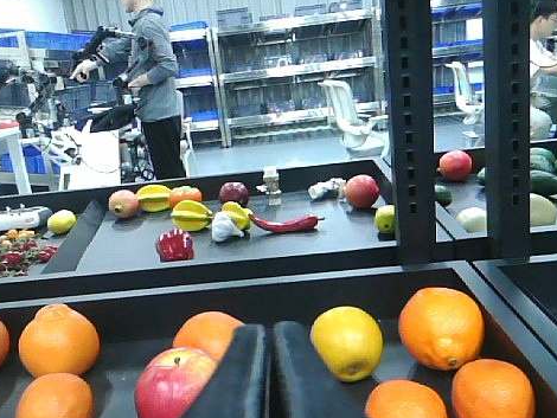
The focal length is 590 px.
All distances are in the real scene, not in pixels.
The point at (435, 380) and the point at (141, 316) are 41 cm apart.
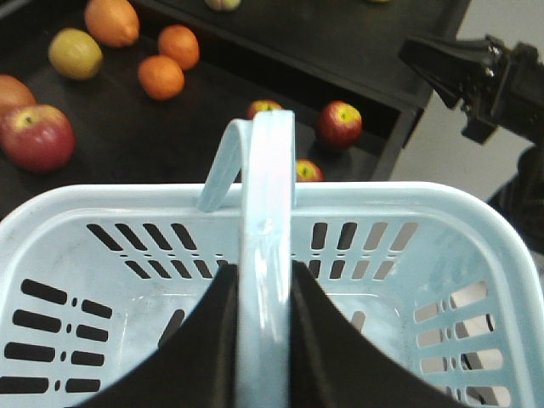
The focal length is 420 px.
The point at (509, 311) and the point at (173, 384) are 19 cm apart.
